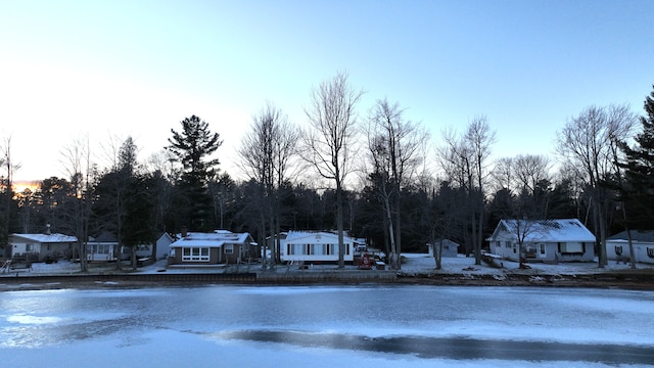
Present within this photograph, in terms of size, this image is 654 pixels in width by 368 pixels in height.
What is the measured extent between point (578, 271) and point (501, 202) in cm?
2365

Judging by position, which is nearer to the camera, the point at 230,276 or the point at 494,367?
the point at 494,367

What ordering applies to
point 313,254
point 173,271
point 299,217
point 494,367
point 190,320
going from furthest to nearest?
point 299,217
point 313,254
point 173,271
point 190,320
point 494,367

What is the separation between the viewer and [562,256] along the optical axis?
41625mm

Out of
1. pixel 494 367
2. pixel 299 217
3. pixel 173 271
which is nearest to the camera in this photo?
pixel 494 367

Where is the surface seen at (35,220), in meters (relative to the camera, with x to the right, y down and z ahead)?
(-50.91, 6.33, 71.94)

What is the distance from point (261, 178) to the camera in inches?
1503

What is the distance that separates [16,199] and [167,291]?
70.1 m

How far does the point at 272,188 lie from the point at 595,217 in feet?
108

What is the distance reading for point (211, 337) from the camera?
440 inches

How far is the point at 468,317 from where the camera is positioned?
14.4 metres

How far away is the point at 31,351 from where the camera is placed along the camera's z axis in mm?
9750

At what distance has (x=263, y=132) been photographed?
38.4 m

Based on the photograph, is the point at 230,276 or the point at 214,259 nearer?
the point at 230,276

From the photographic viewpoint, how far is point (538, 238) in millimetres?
41812

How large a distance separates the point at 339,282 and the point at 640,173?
24.9 meters

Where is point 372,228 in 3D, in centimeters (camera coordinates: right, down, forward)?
(567, 554, 5138)

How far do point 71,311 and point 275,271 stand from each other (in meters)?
15.3

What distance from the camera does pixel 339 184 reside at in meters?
33.2

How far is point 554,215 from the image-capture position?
5847 centimetres

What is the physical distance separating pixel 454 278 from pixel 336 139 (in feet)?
46.8

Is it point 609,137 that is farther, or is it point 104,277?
point 609,137

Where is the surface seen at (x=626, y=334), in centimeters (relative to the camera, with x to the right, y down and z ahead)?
(861, 433, 1184)
